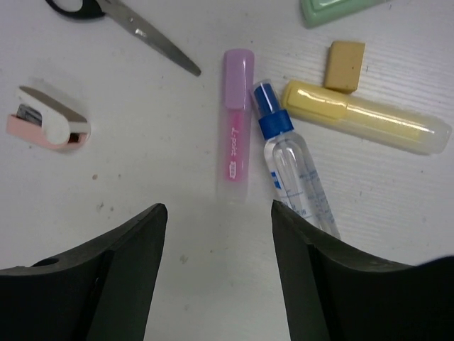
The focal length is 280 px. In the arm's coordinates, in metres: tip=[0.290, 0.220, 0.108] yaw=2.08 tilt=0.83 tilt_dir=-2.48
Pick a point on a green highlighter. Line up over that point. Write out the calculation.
Green highlighter: pixel (319, 12)
Spot straight below the gripper: (239, 190)
Offset right in the picture: about 0.062 m
Offset up in the picture: about 0.129 m
Picture right, in the arm's axes = (cos(yaw), sin(yaw)) = (cos(2.08), sin(2.08)) = (-0.487, 0.873)
Picture up, in the arm's axes = (-sin(yaw), cos(yaw)) = (-0.873, -0.487)
Move = offset right * picture right + offset up * picture up = 0.062 * (-0.487, 0.873) + 0.129 * (-0.873, -0.487) = (-0.143, -0.009) m
Target = tip + move = (0.290, 0.220) + (-0.143, -0.009) = (0.147, 0.211) m
Distance to move = sqrt((-0.143)^2 + (-0.009)^2) = 0.143 m
Lined up to begin with (within 0.02 m)? 0.143 >= 0.02, so no
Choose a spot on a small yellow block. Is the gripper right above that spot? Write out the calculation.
Small yellow block: pixel (344, 64)
Spot straight below the gripper: (239, 190)
Offset right in the picture: about 0.079 m
Offset up in the picture: about 0.092 m
Picture right, in the arm's axes = (cos(yaw), sin(yaw)) = (cos(2.08), sin(2.08)) = (-0.487, 0.873)
Picture up, in the arm's axes = (-sin(yaw), cos(yaw)) = (-0.873, -0.487)
Move = offset right * picture right + offset up * picture up = 0.079 * (-0.487, 0.873) + 0.092 * (-0.873, -0.487) = (-0.119, 0.024) m
Target = tip + move = (0.290, 0.220) + (-0.119, 0.024) = (0.171, 0.244) m
Distance to move = sqrt((-0.119)^2 + 0.024^2) = 0.121 m
Lined up (within 0.02 m)? 0.121 >= 0.02, so no
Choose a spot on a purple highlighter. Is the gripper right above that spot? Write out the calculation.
Purple highlighter: pixel (238, 60)
Spot straight below the gripper: (239, 190)
Offset right in the picture: about 0.003 m
Offset up in the picture: about 0.100 m
Picture right, in the arm's axes = (cos(yaw), sin(yaw)) = (cos(2.08), sin(2.08)) = (-0.487, 0.873)
Picture up, in the arm's axes = (-sin(yaw), cos(yaw)) = (-0.873, -0.487)
Move = offset right * picture right + offset up * picture up = 0.003 * (-0.487, 0.873) + 0.100 * (-0.873, -0.487) = (-0.089, -0.046) m
Target = tip + move = (0.290, 0.220) + (-0.089, -0.046) = (0.201, 0.174) m
Distance to move = sqrt((-0.089)^2 + (-0.046)^2) = 0.100 m
Lined up (within 0.02 m)? 0.100 >= 0.02, so no
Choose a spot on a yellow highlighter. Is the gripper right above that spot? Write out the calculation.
Yellow highlighter: pixel (416, 133)
Spot straight below the gripper: (239, 190)
Offset right in the picture: about 0.129 m
Offset up in the picture: about 0.042 m
Picture right, in the arm's axes = (cos(yaw), sin(yaw)) = (cos(2.08), sin(2.08)) = (-0.487, 0.873)
Picture up, in the arm's axes = (-sin(yaw), cos(yaw)) = (-0.873, -0.487)
Move = offset right * picture right + offset up * picture up = 0.129 * (-0.487, 0.873) + 0.042 * (-0.873, -0.487) = (-0.099, 0.092) m
Target = tip + move = (0.290, 0.220) + (-0.099, 0.092) = (0.191, 0.312) m
Distance to move = sqrt((-0.099)^2 + 0.092^2) = 0.135 m
Lined up (within 0.02 m)? 0.135 >= 0.02, so no
